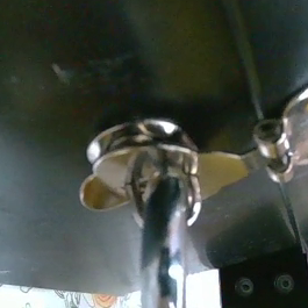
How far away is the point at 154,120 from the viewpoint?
0.209ft

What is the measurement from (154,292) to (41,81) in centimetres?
3.2

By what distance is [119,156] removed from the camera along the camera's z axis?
6.5cm

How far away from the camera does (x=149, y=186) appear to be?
66 mm

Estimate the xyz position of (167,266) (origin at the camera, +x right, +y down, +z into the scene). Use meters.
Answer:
(0.002, 0.016, 0.062)

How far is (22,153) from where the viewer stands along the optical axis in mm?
70

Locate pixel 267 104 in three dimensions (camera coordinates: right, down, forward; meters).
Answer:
(0.016, -0.007, 0.063)

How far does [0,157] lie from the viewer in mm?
71

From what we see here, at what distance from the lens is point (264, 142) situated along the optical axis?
6.7 cm

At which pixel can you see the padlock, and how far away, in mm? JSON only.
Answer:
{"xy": [163, 258], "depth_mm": 62}

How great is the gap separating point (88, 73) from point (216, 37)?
0.015 meters

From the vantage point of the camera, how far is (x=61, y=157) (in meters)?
0.072

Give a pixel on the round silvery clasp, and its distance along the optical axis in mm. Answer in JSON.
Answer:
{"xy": [143, 141], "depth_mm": 64}

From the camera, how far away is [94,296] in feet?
0.762
